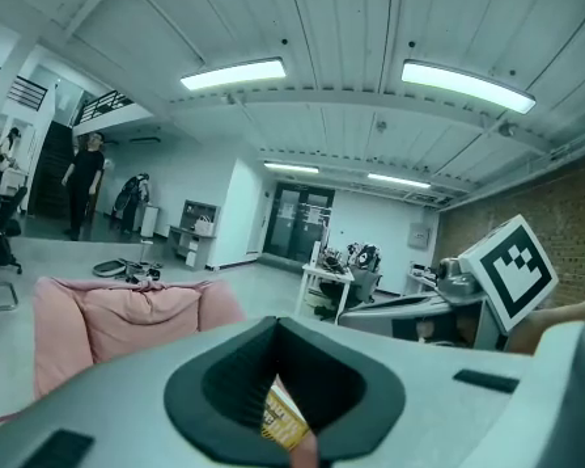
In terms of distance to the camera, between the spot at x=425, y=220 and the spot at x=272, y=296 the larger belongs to the spot at x=425, y=220.
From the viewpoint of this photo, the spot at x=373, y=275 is 8.2 feet away.
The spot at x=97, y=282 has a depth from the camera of 1.3 feet.
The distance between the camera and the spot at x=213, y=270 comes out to 12.2 feet.
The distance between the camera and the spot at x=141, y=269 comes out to 8.2 feet.
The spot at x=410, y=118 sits 7.3 feet from the camera.
